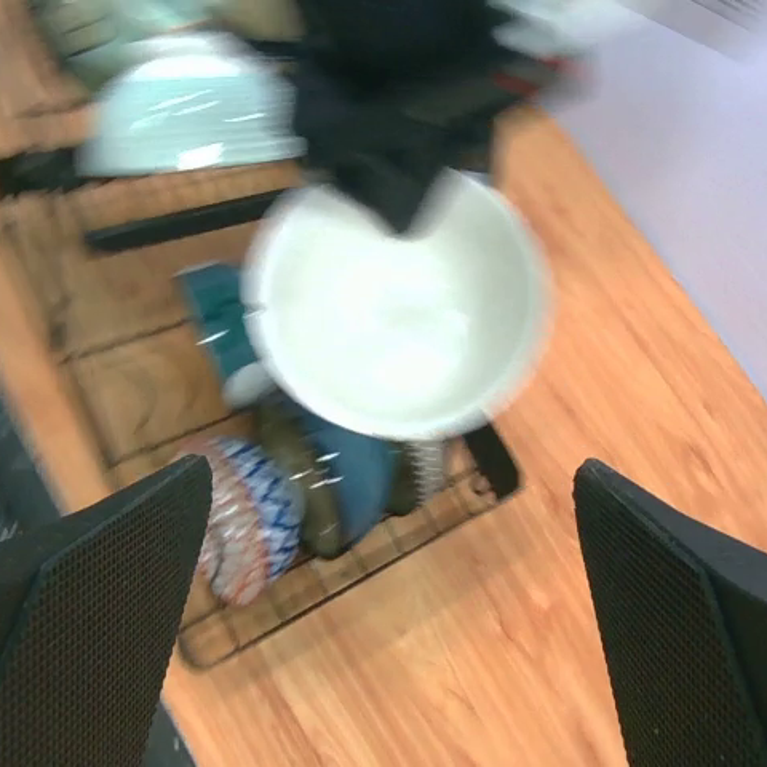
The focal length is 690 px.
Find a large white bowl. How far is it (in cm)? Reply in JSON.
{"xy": [397, 320], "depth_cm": 32.3}
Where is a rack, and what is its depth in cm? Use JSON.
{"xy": [96, 232], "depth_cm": 31.8}
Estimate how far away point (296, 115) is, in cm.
22.7
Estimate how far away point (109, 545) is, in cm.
10.1
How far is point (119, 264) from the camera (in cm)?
58.3
